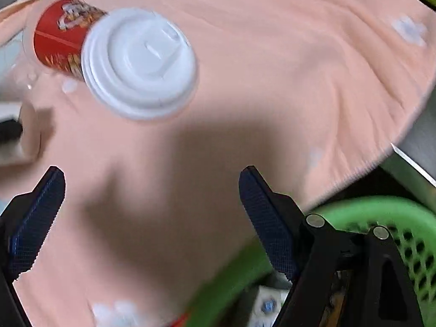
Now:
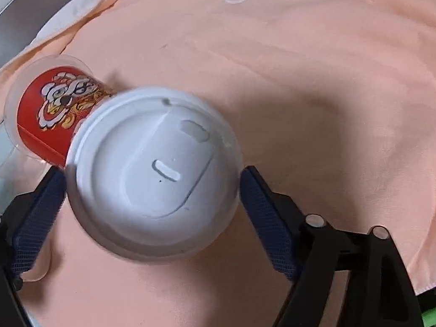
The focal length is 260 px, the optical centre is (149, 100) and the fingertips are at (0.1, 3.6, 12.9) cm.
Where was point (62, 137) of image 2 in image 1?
[80, 33]
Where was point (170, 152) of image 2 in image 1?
[155, 40]
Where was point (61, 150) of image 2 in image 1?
[77, 41]
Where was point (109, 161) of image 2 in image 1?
[118, 39]
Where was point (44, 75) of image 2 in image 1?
[61, 0]
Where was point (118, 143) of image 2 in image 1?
[124, 30]
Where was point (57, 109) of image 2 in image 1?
[76, 17]
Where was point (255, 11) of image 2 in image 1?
out of view
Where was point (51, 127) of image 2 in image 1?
[70, 28]
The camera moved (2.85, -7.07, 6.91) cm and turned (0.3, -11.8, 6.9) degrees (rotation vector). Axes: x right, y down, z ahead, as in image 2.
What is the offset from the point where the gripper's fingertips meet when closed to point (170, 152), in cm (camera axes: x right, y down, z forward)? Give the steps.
In image 1: (155, 40)
Lens distortion: small
Without the rotation = (155, 40) rotated by (-0.3, 11.8, -6.9) degrees = (202, 36)
Parallax in y = 36 - 152 = -116 px
Pixels from centre = 36 - 100 = -64 px
Depth = (focal length * move down - pixels from centre * move ahead) / parallax = (260 * (-7.07) - (-64) * 6.91) / (-116) = (-1838.2 - (-442.24)) / (-116) = -1395.96 / (-116) = 12.0 cm
Right of the camera = (x - centre x) * depth / focal length = (170 - 149) * 12.0 / 260 = 1.0 cm
Down from the camera = (y - centre y) * depth / focal length = (152 - 100) * 12.0 / 260 = 2.4 cm
Offset = (right, down, depth) - fingertips = (1.0, 2.4, 12.0) - (0.1, 3.6, 12.9) = (0.9, -1.2, -0.9) cm
Would the fingertips close on that exact spot? maybe
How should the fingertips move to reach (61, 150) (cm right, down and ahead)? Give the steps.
In image 1: (77, 41)
Lens distortion: small
Without the rotation = (77, 41) rotated by (-0.3, 11.8, -6.9) degrees = (126, 50)
Parallax in y = 50 - 150 = -100 px
Pixels from centre = 50 - 100 = -50 px
Depth = (focal length * move down - pixels from centre * move ahead) / parallax = (260 * (-7.07) - (-50) * 6.91) / (-100) = (-1838.2 - (-345.5)) / (-100) = -1492.7 / (-100) = 14.9 cm
Right of the camera ≈ -5.4 cm
Down from the camera ≈ 3.0 cm
Offset = (right, down, depth) - fingertips = (-5.4, 3.0, 14.9) - (0.1, 3.6, 12.9) = (-5.5, -0.6, 2.0) cm
Would the fingertips close on that exact spot? no
